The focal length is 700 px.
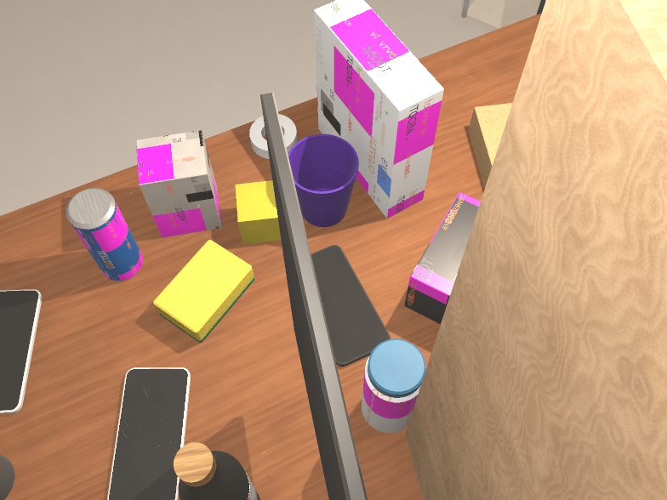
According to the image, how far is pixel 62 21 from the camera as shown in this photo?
222.7 centimetres

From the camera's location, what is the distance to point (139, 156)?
0.812m

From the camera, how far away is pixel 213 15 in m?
2.235

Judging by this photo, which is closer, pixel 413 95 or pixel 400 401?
pixel 400 401

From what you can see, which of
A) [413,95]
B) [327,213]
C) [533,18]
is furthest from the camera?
[533,18]

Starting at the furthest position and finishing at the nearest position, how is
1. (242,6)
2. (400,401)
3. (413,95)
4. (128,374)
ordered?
1. (242,6)
2. (128,374)
3. (413,95)
4. (400,401)

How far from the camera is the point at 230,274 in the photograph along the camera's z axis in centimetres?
83.4

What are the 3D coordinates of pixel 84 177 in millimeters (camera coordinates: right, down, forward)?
(-686, -201, 1936)

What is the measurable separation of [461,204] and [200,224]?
325 mm

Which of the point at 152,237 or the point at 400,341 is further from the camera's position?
the point at 152,237

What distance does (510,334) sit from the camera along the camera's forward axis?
14.01 inches

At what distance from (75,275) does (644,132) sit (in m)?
0.788

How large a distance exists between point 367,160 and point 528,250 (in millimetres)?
575

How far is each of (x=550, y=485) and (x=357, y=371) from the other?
48.0cm

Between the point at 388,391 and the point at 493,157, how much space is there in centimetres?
37.5

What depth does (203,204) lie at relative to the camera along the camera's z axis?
2.792 ft

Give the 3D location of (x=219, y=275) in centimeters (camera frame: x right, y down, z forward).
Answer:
(-13.6, 3.0, 83.4)

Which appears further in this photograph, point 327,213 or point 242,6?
point 242,6

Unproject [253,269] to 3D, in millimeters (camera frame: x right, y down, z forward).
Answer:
(-99, 25, 875)

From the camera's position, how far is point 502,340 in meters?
0.371

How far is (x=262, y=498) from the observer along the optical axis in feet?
2.438

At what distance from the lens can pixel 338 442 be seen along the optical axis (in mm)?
312

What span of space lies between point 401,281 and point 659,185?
0.668 metres
